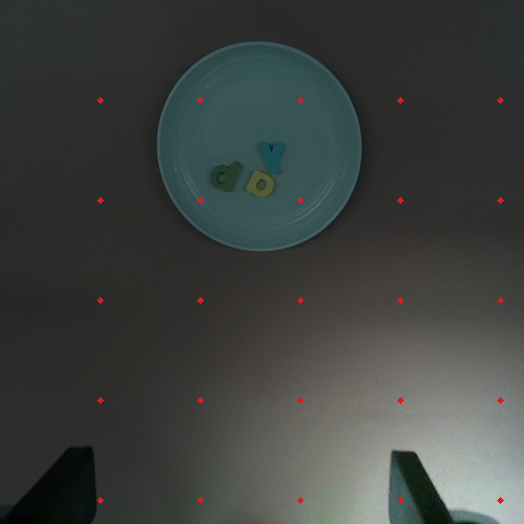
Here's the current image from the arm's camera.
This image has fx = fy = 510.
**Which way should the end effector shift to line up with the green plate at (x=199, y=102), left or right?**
left

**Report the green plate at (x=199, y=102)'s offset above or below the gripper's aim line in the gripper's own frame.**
192 mm up

